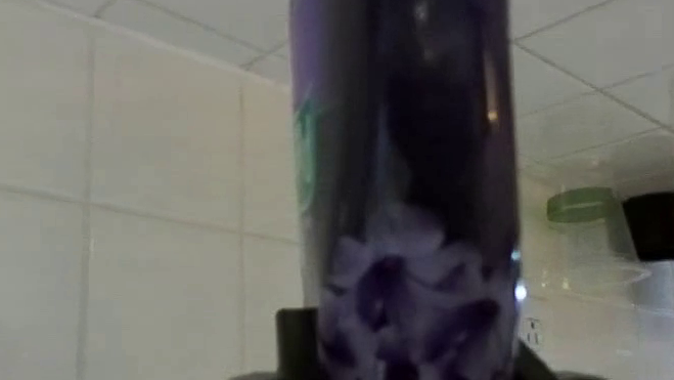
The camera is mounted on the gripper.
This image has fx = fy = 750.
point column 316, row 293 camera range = 5 in
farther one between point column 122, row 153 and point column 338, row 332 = point column 122, row 153
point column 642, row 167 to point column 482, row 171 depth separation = 24 in
